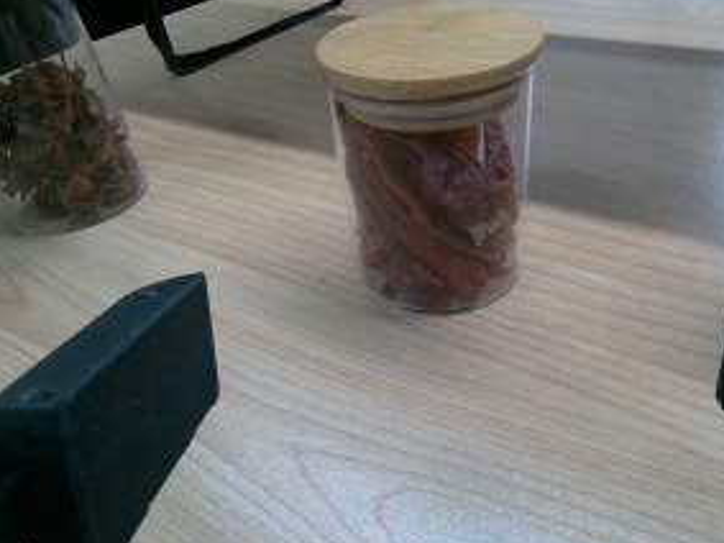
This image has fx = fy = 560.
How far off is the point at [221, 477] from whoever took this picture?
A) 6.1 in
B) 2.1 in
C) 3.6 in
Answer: A) 6.1 in
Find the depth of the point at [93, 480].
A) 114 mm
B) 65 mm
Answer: B) 65 mm
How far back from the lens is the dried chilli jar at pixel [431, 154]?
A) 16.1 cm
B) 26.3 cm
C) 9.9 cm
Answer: A) 16.1 cm
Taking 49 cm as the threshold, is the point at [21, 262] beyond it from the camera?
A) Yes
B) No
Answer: B) No
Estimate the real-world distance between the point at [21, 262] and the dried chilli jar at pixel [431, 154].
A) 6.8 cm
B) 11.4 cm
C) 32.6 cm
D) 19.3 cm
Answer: D) 19.3 cm
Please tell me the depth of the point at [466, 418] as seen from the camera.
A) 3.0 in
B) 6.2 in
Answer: B) 6.2 in
